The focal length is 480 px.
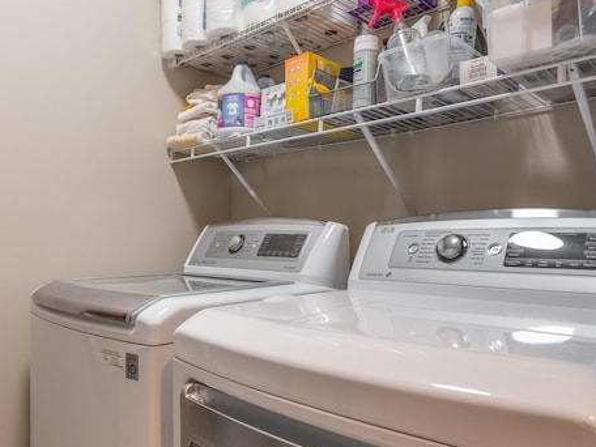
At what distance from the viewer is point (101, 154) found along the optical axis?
1.65 meters

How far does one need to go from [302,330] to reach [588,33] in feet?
2.18

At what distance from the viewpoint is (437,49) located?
106cm

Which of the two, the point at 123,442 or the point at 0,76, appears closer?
the point at 123,442

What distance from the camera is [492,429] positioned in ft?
1.42

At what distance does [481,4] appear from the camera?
94 centimetres

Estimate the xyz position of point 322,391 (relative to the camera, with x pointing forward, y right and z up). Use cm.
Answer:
(57, 3, -21)

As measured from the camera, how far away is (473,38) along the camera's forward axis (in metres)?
1.13

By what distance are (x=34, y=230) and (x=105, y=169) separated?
31 centimetres

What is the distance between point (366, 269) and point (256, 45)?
95cm

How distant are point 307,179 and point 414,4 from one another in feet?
2.13

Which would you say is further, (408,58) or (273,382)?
(408,58)

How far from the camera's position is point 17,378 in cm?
142

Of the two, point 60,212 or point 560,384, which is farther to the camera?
point 60,212

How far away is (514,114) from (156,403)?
3.54 ft

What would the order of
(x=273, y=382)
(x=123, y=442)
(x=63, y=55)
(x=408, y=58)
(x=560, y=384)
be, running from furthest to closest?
(x=63, y=55)
(x=408, y=58)
(x=123, y=442)
(x=273, y=382)
(x=560, y=384)

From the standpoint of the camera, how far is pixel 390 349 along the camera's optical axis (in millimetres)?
568

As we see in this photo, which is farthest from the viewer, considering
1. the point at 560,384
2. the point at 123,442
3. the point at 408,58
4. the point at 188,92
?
the point at 188,92

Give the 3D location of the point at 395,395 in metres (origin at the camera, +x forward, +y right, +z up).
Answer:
(0.50, 0.11, -0.19)

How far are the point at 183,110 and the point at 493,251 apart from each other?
51.5 inches

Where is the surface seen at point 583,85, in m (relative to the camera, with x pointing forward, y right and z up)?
(1.00, 0.59, 0.28)

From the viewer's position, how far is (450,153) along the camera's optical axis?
4.46ft

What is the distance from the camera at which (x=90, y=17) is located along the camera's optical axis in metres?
1.65
